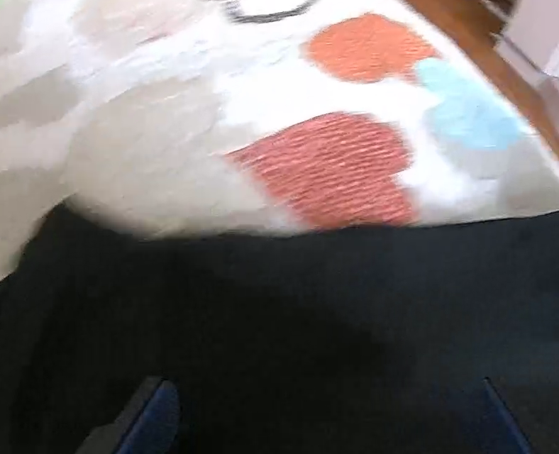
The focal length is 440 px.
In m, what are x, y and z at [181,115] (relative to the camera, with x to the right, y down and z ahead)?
(-0.052, -0.059, 0.224)

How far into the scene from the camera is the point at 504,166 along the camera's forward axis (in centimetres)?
24.2

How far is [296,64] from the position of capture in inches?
10.10

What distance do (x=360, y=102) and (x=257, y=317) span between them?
144 millimetres

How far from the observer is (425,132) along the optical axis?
0.238 m

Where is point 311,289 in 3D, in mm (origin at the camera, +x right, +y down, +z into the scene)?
(12, 24, 168)

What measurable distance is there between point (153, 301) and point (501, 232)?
165mm

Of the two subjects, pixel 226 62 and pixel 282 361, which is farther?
pixel 226 62

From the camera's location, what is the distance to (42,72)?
0.808 ft

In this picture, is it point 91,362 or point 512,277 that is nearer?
point 91,362

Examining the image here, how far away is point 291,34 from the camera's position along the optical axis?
10.99 inches

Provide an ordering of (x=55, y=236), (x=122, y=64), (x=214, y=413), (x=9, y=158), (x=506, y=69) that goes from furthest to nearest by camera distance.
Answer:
(x=506, y=69) > (x=122, y=64) > (x=9, y=158) > (x=55, y=236) > (x=214, y=413)

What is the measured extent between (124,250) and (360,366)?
10.2cm

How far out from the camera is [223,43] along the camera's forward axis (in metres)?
0.269

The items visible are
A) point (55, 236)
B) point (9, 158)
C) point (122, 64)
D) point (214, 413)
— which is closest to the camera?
point (214, 413)

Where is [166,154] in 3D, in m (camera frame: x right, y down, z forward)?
(-0.055, -0.035, 0.207)

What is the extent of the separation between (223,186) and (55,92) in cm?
13.5

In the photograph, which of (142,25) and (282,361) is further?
(142,25)

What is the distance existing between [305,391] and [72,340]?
0.087 metres

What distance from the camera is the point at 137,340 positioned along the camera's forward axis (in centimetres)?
14.8

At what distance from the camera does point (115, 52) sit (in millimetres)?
261

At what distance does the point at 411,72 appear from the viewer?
0.878ft
